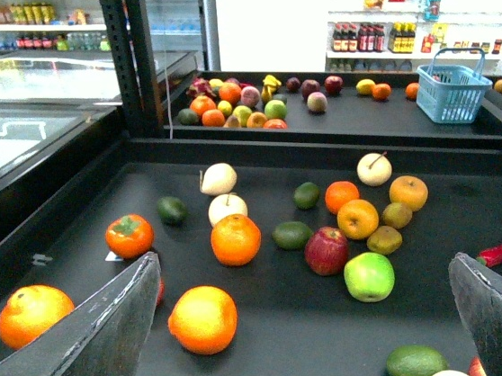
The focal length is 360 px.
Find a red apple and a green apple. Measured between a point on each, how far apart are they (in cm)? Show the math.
Red apple: at (327, 250), depth ≈ 64.5 cm
Green apple: at (369, 277), depth ≈ 58.6 cm
Offset in the image plane ≈ 7.0 cm
Depth offset = 64.5 − 58.6 = 5.9 cm
Distance = √(offset in the image plane² + depth offset²) = √(7.0² + 5.9²) = 9.2 cm
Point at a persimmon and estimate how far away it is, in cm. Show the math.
Pixel: (129, 235)
Edge pixels: (111, 249), (149, 223)
Size in pixels = √((149 − 111)² + (249 − 223)²) = 46 px
Actual size ≈ 8.4 cm
Depth = focal length × actual size ÷ size in pixels = 360 × 8.4 ÷ 46 = 65.7 cm
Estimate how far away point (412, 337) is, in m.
0.559
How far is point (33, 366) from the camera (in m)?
0.061
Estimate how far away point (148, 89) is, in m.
0.998
